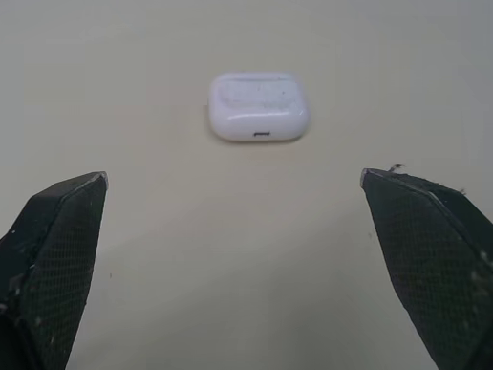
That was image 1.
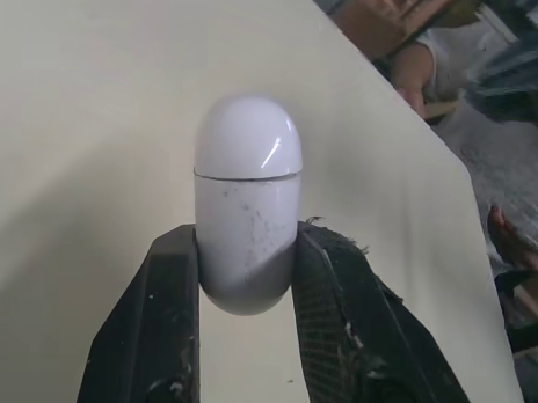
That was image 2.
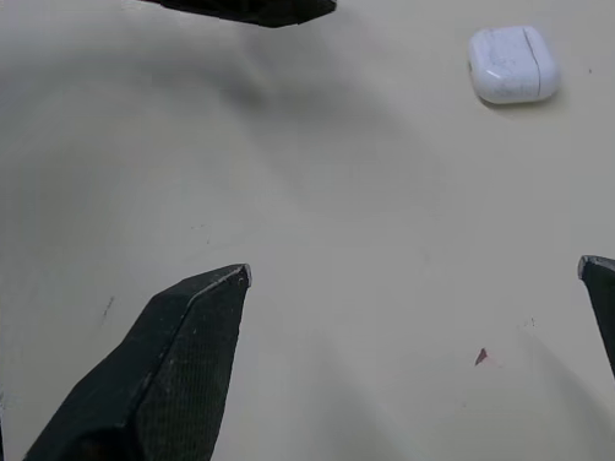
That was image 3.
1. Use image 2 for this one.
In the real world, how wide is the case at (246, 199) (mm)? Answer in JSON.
{"result_mm": 19}
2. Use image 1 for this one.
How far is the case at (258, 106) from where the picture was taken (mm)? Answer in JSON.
{"result_mm": 196}
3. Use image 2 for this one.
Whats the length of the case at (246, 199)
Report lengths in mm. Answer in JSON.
{"result_mm": 41}
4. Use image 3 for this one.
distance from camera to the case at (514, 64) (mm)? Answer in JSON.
{"result_mm": 259}
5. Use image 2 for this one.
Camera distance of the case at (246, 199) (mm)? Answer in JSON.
{"result_mm": 80}
